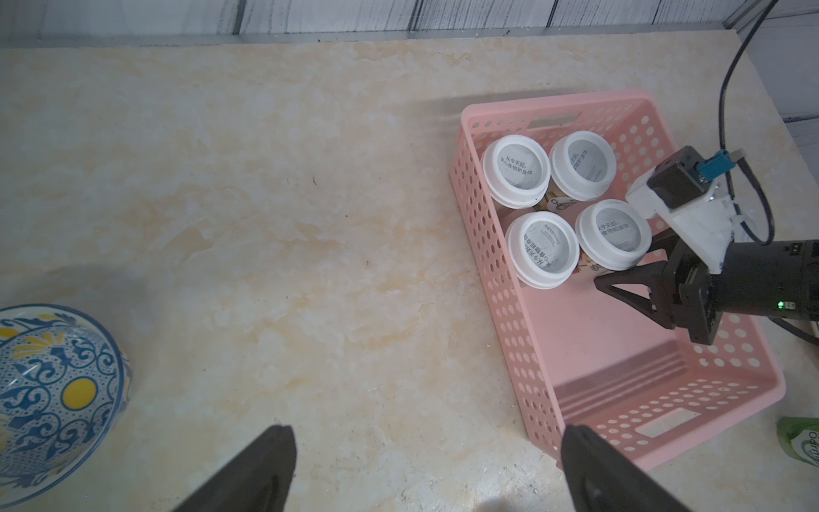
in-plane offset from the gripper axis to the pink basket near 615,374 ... right 0.229 m, then down 0.164 m
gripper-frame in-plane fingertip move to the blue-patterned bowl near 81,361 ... left 0.276 m, then down 0.082 m
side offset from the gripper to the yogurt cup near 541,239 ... right 0.120 m
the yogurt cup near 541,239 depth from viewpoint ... 0.276 m
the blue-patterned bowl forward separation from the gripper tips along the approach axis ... 0.115 m
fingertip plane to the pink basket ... 0.181 m
